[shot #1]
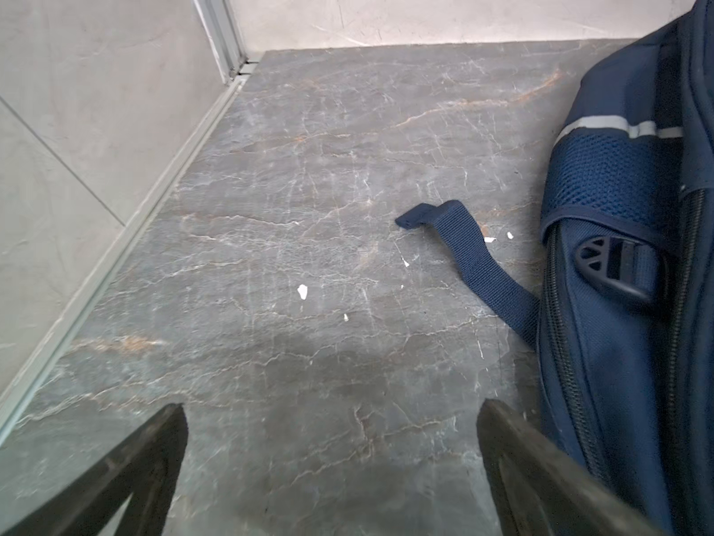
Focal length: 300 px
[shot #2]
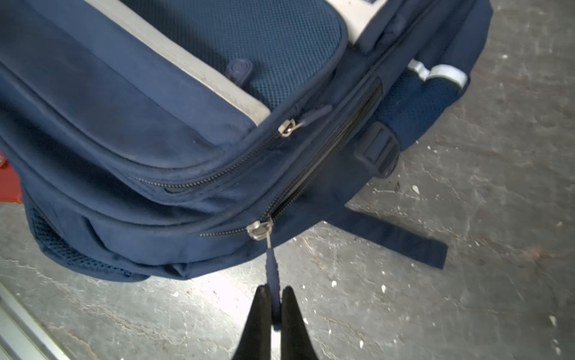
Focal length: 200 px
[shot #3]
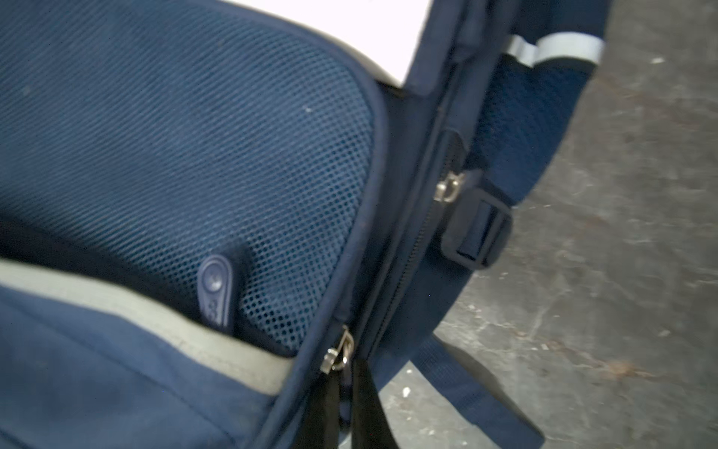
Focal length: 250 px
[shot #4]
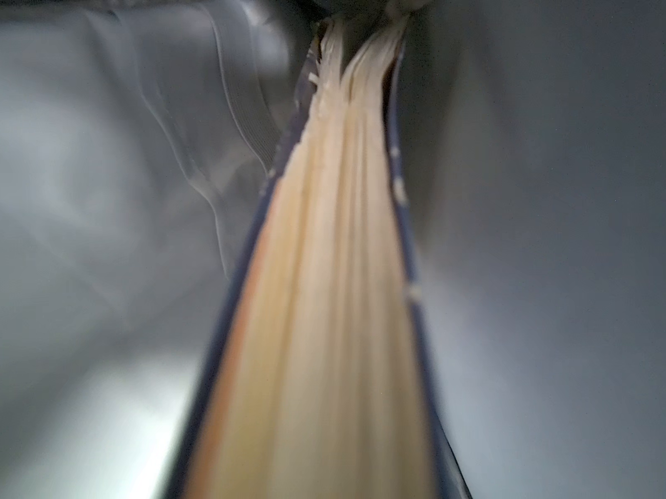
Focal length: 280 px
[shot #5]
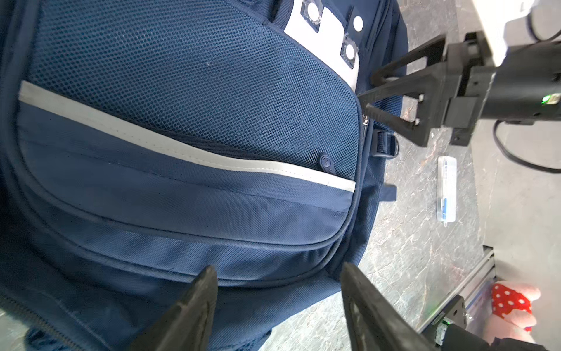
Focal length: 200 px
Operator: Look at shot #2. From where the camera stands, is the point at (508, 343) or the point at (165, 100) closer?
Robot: The point at (165, 100).
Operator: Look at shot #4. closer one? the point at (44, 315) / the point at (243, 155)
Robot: The point at (44, 315), it seems.
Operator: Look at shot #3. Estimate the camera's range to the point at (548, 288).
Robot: That's 0.179 meters.
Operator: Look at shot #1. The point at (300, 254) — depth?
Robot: 0.221 meters, roughly.
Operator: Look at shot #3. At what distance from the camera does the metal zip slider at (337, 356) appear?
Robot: Approximately 0.080 meters.
